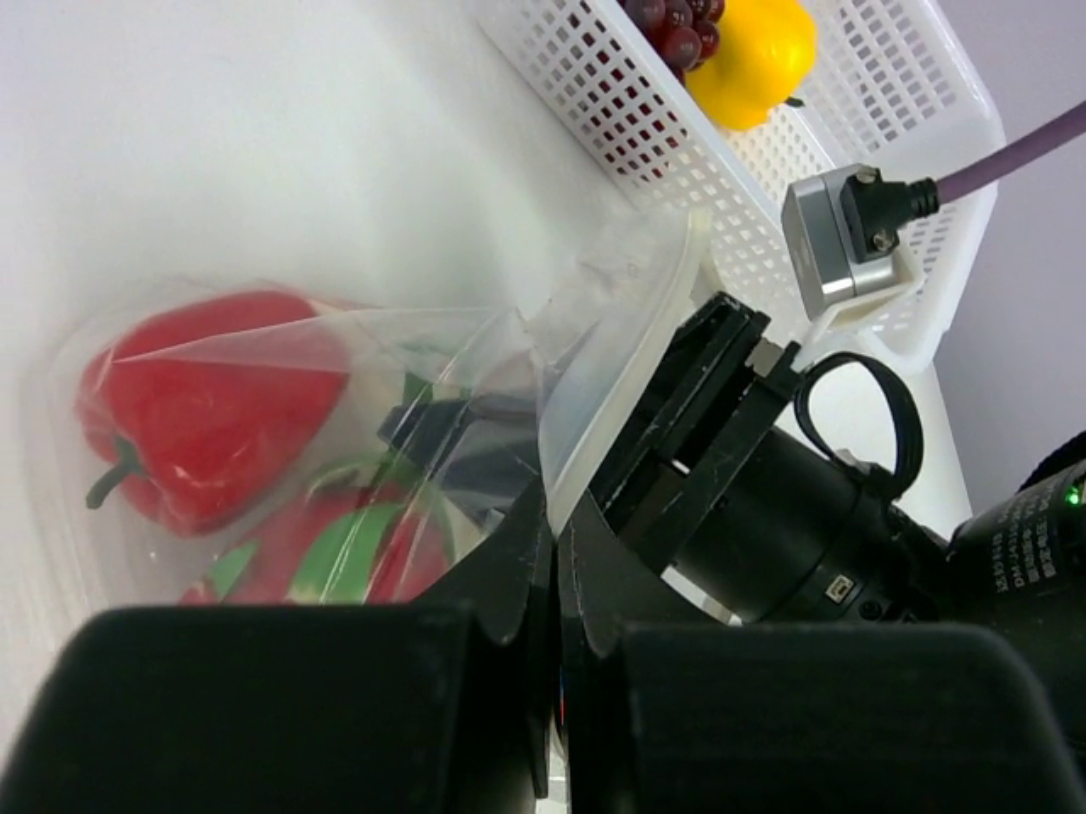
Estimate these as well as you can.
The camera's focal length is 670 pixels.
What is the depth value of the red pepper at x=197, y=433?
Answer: ~261 mm
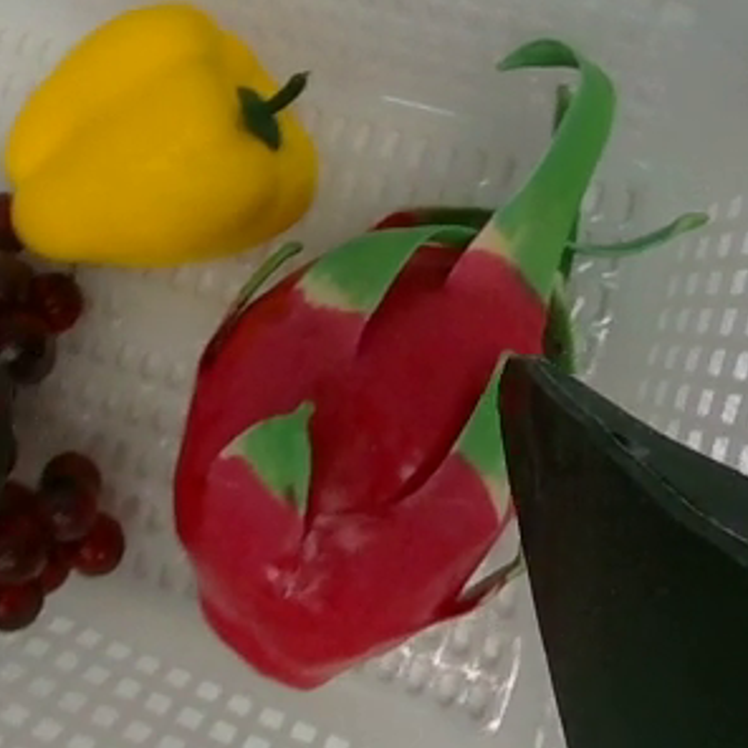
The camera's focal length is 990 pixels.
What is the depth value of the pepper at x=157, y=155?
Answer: ~269 mm
